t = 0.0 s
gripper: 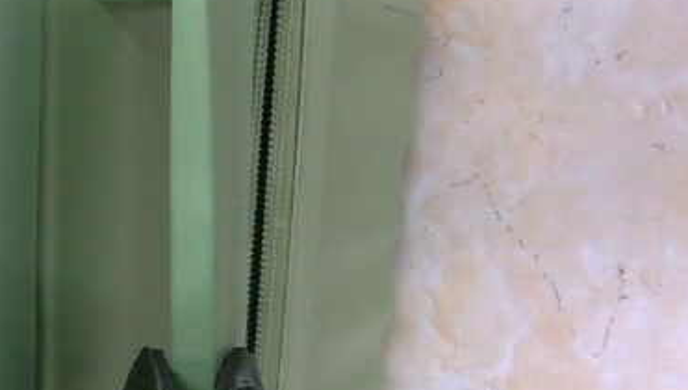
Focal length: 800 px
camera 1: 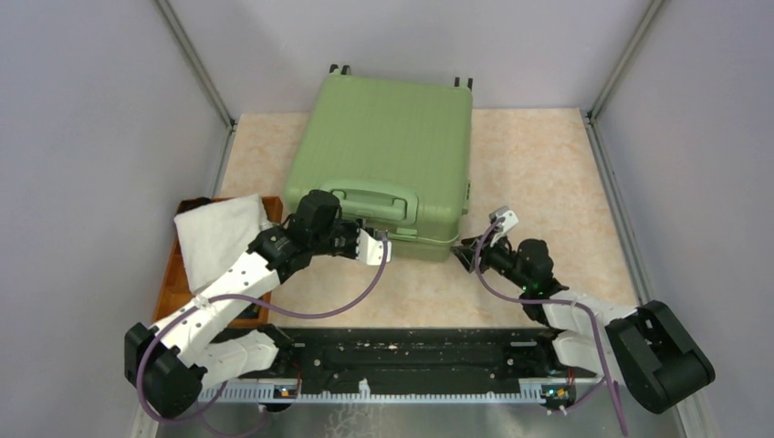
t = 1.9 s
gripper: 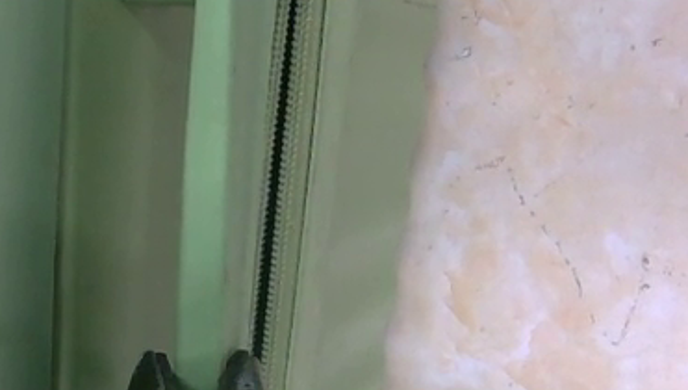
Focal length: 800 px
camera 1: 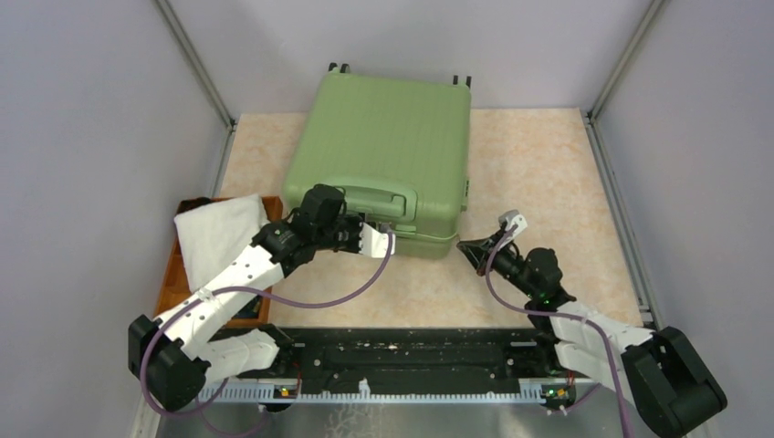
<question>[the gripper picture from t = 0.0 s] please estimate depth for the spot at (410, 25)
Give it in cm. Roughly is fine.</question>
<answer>29</answer>
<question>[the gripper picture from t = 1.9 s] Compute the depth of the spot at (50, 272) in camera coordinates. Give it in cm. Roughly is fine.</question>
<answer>13</answer>
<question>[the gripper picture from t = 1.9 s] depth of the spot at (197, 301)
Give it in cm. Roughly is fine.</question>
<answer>13</answer>
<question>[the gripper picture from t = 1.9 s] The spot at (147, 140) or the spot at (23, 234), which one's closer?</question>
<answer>spot at (23, 234)</answer>
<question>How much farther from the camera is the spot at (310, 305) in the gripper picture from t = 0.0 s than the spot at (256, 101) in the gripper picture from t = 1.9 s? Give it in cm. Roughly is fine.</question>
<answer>7</answer>
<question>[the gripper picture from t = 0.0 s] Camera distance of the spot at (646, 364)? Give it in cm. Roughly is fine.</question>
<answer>27</answer>
